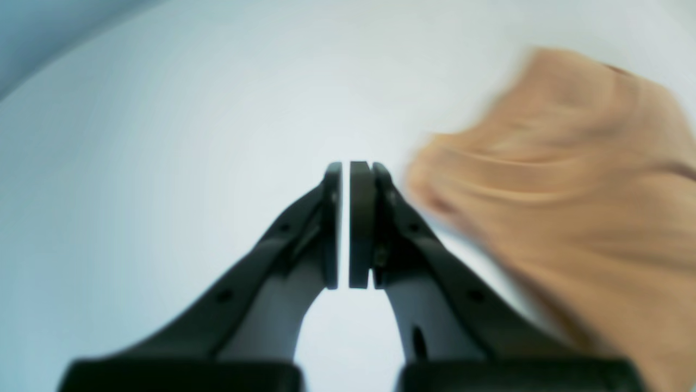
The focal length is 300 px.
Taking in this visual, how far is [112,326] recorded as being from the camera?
0.840ft

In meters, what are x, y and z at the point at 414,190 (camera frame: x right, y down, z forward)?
(0.051, -0.007, 0.251)

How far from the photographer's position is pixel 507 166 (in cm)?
24.9

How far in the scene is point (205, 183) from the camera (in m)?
0.29

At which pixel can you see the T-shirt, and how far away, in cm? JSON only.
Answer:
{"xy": [588, 179], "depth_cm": 23.3}

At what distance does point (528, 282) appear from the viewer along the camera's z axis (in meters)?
0.21

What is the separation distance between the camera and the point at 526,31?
289 mm

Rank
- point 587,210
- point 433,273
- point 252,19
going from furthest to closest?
point 252,19 → point 587,210 → point 433,273

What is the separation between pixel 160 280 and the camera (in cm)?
26.1

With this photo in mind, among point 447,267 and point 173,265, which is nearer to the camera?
point 447,267

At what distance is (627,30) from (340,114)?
27.9 cm

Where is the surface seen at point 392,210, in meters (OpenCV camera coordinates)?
(0.012, 0.004, 0.090)

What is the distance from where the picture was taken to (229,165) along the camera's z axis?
293 mm

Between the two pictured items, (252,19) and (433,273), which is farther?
(252,19)

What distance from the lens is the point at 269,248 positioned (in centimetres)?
7.6

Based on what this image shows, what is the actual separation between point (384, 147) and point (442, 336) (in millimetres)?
216

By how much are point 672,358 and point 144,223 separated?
42.4 centimetres

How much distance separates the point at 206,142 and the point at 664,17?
460 mm
